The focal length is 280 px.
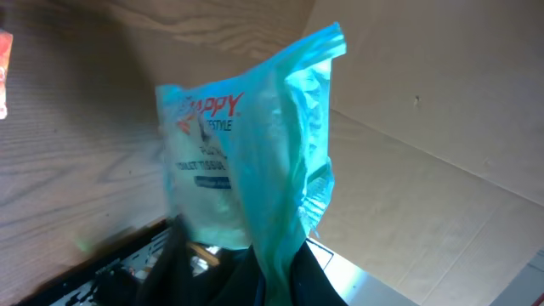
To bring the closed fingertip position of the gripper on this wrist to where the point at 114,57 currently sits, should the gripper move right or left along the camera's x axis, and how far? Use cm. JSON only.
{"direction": "left", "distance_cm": 18.6}

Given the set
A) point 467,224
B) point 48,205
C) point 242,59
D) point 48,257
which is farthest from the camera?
point 467,224

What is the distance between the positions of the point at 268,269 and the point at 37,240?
1.350 feet

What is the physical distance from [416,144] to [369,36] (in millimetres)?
309

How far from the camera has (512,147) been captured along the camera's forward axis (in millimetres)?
631

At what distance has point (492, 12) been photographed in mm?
594

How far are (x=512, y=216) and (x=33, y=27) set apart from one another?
92.8 cm

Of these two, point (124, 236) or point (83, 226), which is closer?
point (83, 226)

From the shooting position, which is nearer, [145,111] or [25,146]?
[25,146]

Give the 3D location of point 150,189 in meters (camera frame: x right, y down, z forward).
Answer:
(-0.227, 0.067, 0.504)

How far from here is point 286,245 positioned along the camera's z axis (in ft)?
0.240

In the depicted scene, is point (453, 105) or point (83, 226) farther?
point (453, 105)

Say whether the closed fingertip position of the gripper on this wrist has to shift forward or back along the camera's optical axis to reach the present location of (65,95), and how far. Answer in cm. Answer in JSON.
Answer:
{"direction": "forward", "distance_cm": 19.6}

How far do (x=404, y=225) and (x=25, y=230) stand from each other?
809 millimetres

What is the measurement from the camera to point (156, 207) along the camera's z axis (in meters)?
0.552

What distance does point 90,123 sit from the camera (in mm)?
334

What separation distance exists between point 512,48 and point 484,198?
0.350 meters

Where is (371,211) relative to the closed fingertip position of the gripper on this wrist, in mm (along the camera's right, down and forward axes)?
(285, 136, 714)

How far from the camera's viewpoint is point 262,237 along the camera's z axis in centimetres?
7.6

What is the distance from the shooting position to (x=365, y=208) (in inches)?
32.12

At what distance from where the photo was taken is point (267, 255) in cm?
7.5

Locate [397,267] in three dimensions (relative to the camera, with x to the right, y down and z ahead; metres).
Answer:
(0.364, 0.337, 0.810)

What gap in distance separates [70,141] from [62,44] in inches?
4.42

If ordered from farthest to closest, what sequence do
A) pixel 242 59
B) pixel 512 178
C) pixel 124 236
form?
pixel 512 178 → pixel 242 59 → pixel 124 236

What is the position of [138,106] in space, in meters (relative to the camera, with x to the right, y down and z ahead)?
(-0.192, -0.066, 0.387)

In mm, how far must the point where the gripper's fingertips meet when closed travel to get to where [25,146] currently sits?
318

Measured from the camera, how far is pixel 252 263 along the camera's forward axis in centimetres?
7.3
